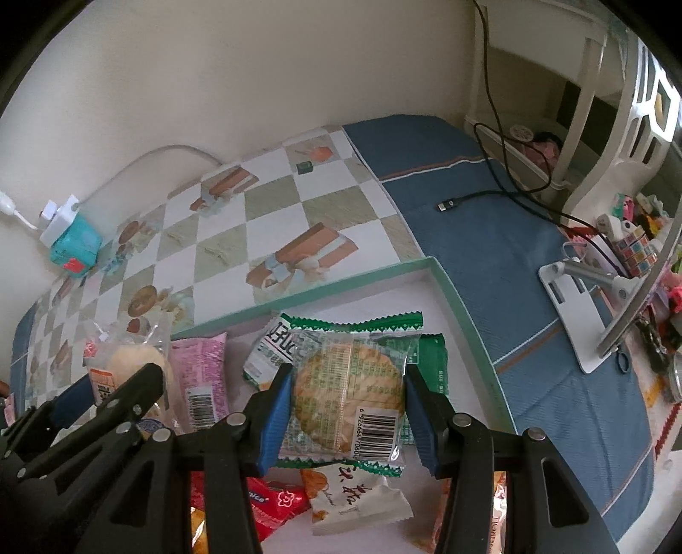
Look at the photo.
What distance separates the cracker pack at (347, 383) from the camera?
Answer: about 0.107m
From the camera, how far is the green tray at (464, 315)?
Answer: about 0.166m
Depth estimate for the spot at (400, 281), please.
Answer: about 0.201m
